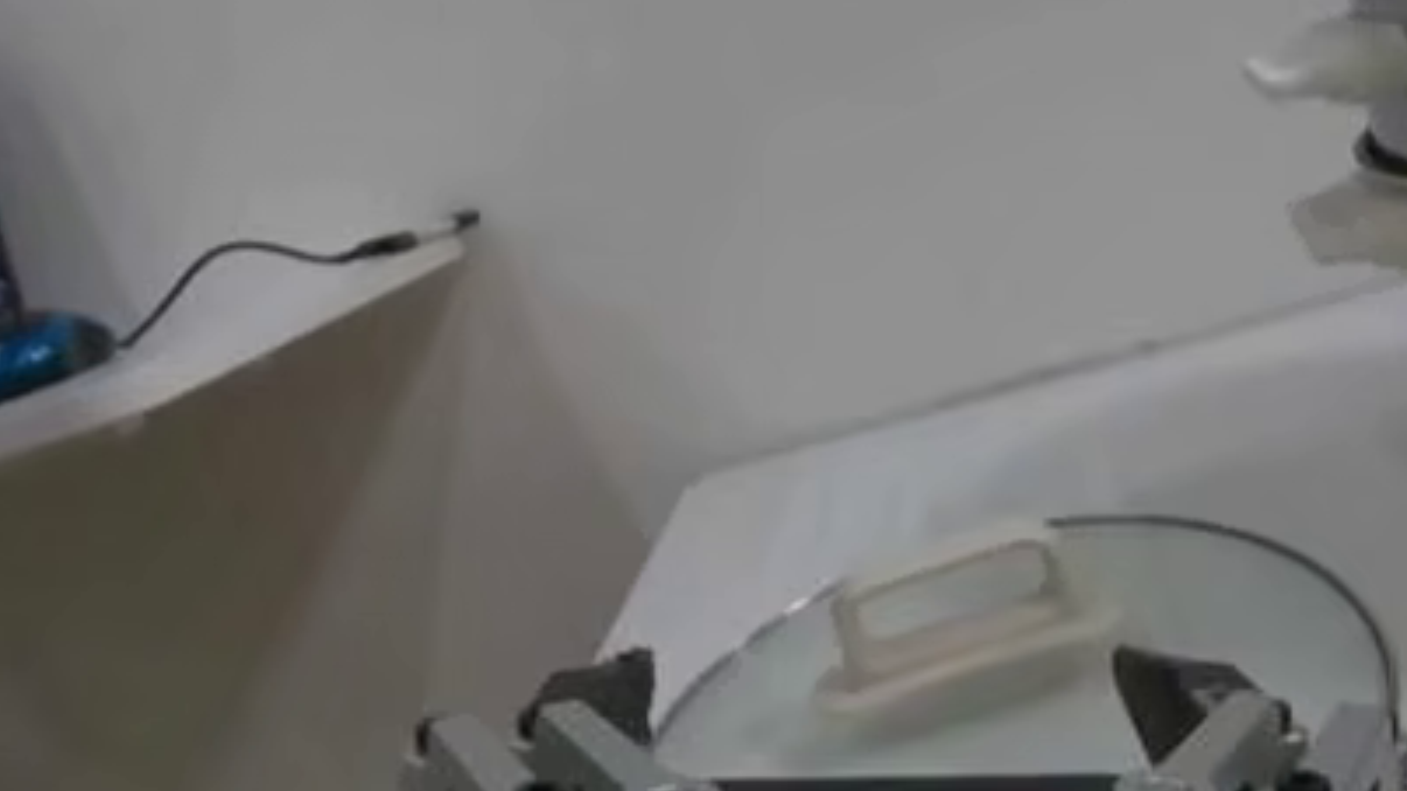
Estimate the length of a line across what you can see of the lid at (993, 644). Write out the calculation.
True size ≈ 26.3 cm
Edges: (738, 649), (1375, 639)
Size in the image = √((1375 − 738)² + (649 − 639)²) = 637 px
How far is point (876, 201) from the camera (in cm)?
74.2
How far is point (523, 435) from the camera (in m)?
0.815
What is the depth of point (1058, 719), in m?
0.408
